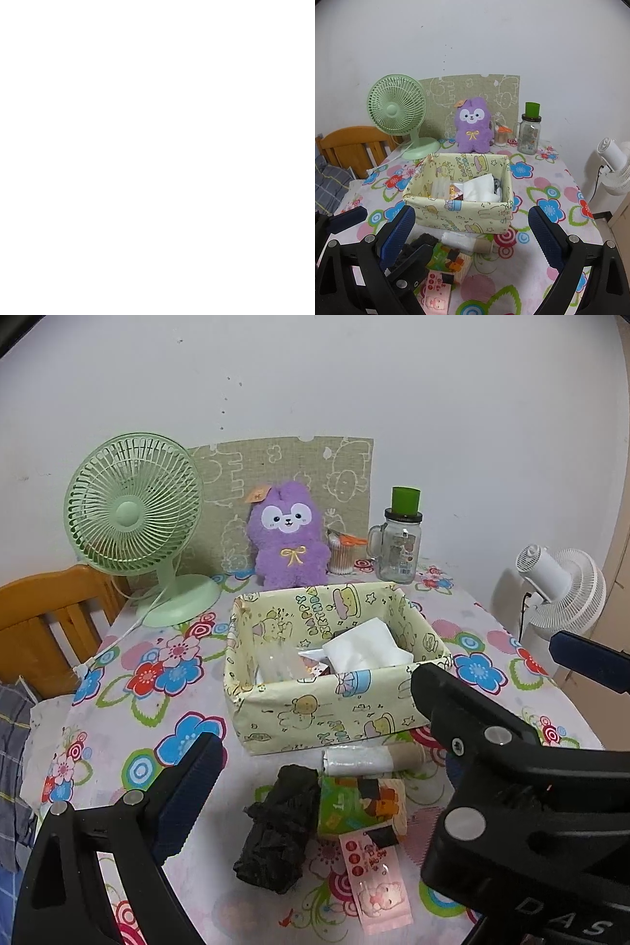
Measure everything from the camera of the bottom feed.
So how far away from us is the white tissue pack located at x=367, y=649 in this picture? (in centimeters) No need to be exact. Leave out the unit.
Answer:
30
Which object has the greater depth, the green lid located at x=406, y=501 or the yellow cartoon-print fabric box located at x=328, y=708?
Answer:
green lid
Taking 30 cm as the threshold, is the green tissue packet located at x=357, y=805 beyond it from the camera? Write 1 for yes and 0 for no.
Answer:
0
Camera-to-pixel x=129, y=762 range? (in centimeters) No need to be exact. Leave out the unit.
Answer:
26
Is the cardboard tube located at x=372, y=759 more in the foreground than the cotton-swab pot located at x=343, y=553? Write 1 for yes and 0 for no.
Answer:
1
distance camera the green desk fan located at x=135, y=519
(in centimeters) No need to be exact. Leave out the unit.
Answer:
33
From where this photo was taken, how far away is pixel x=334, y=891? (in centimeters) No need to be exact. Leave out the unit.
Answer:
16
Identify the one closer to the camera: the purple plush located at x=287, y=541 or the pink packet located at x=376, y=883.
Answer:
pink packet
